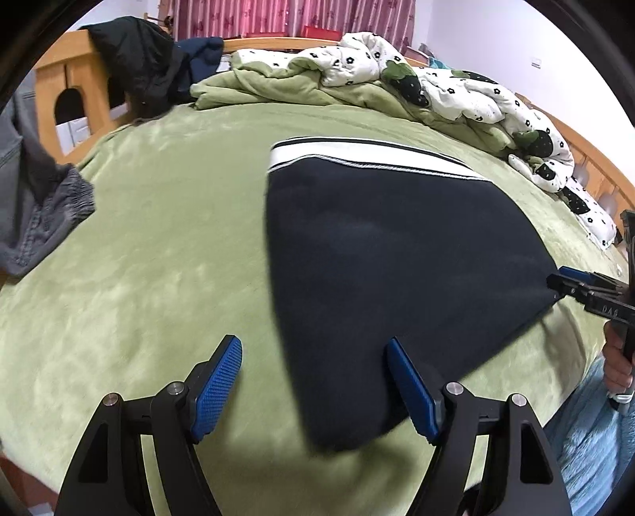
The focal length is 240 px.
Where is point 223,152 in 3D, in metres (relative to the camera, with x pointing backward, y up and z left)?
(-0.342, 0.201, 0.146)

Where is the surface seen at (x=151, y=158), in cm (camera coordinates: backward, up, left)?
(-33.2, 21.1, 29.1)

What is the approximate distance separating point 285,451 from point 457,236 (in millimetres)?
214

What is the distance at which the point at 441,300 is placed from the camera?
0.501ft

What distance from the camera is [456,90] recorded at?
19.92 inches

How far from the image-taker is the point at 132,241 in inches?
7.96

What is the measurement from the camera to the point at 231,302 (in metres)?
0.170

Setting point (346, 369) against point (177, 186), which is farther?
point (177, 186)

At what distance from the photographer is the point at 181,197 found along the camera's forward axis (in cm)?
25.3

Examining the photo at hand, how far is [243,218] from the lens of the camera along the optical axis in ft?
0.764

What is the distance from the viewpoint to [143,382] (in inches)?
4.77

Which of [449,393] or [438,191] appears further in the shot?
[438,191]

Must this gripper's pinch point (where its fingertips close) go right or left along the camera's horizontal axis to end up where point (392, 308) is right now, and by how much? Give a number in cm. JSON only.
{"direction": "right", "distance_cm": 5.0}

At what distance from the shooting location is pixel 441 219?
0.659 ft

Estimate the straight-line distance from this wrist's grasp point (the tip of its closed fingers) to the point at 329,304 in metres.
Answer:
0.029

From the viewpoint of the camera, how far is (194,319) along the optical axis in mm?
157

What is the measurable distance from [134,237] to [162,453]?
237mm

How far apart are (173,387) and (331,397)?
8.2cm

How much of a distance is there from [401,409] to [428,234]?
14.2cm

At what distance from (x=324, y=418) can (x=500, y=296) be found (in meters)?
0.160

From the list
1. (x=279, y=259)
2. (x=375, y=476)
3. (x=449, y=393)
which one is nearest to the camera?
(x=449, y=393)

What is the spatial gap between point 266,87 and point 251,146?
1.326 feet

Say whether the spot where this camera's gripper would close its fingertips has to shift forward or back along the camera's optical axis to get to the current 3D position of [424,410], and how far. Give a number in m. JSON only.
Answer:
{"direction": "back", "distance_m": 0.061}

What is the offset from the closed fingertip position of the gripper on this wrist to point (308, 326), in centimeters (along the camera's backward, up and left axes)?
(-1.7, 0.4, 0.3)

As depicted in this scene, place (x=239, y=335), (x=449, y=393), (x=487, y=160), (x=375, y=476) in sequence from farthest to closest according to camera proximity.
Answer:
(x=487, y=160)
(x=239, y=335)
(x=375, y=476)
(x=449, y=393)

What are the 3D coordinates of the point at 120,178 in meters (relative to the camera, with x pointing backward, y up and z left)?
(-0.290, 0.163, 0.323)

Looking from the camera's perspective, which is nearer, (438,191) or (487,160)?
(438,191)
